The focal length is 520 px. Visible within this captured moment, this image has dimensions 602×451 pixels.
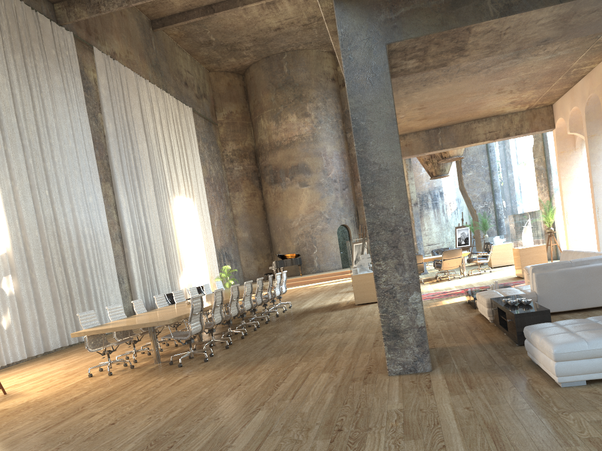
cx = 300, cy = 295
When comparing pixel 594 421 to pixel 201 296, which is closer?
pixel 594 421

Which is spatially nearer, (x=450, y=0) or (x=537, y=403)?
(x=537, y=403)

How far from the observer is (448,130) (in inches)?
481

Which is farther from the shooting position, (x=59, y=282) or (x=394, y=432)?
(x=59, y=282)

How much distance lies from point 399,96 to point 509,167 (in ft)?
67.6

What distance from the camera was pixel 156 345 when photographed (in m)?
8.42

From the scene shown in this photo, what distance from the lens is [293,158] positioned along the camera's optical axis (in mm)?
26380

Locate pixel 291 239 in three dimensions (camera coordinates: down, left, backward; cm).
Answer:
(-293, 48, -2701)

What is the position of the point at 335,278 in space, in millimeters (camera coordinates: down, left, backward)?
(-777, -1632, -24104)

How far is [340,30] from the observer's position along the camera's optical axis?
508 cm

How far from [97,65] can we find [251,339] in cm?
1149

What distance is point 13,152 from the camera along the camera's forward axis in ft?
38.7

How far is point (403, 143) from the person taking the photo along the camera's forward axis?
40.8 feet

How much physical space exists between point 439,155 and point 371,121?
12.4 m

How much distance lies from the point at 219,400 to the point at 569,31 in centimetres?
537

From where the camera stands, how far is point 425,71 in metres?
7.93

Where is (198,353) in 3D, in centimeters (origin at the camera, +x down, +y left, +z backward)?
(89, 158, -794)

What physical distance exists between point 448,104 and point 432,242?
52.0 feet

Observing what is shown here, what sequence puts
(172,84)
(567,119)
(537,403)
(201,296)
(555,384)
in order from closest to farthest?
1. (537,403)
2. (555,384)
3. (201,296)
4. (567,119)
5. (172,84)

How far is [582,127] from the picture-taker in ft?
35.6

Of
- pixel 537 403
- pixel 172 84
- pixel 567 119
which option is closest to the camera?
pixel 537 403

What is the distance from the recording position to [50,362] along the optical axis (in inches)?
420

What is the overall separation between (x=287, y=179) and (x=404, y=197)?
2212 centimetres
